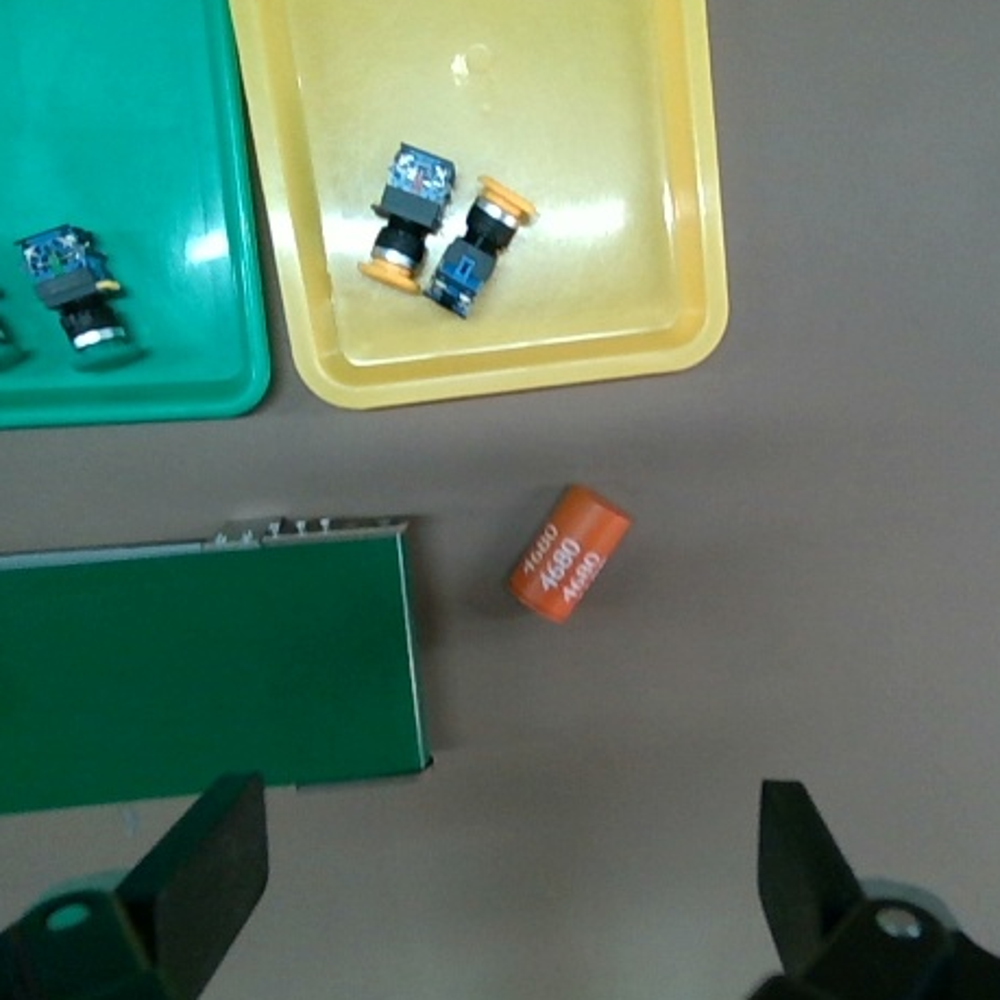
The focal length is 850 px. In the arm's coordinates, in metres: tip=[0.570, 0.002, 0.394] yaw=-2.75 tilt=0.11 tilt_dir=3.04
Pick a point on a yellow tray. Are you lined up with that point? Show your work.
Yellow tray: pixel (593, 295)
Where the gripper would land: (497, 486)
Gap right in the image ≈ 0.063 m
Gap up in the image ≈ 0.122 m
Image right, in the arm's axes = (cos(yaw), sin(yaw)) = (cos(-2.75), sin(-2.75)) = (-0.924, -0.382)
Image up, in the arm's axes = (-sin(yaw), cos(yaw)) = (0.382, -0.924)
Move = gap right * image right + gap up * image up = 0.063 * (-0.924, -0.382) + 0.122 * (0.382, -0.924) = (-0.012, -0.137) m
Goal = tip + move = (0.570, 0.002) + (-0.012, -0.137) = (0.558, -0.135) m
Distance to move = sqrt((-0.012)^2 + (-0.137)^2) = 0.138 m
Lined up (within 0.02 m)? 0.138 >= 0.02, so no
